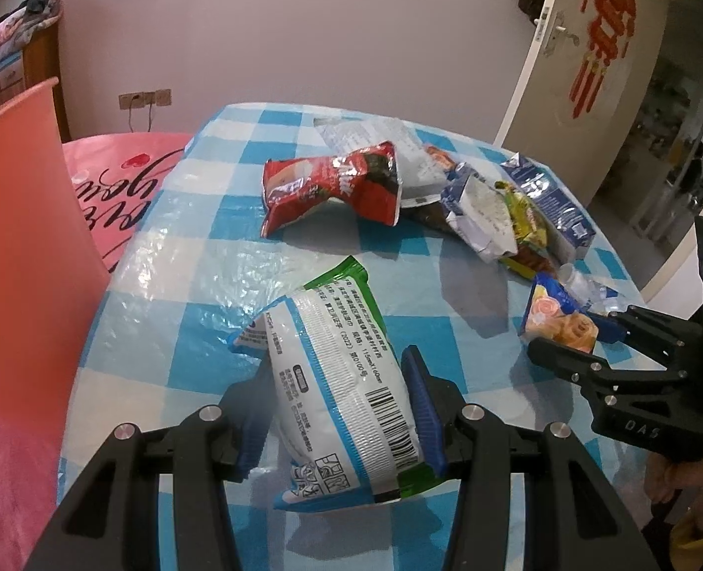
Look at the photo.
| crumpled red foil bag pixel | (x=331, y=186) |
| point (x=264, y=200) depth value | 230 mm |
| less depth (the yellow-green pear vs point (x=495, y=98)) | Not found |
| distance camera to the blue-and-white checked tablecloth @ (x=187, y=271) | 179 mm |
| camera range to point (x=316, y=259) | 208 mm |
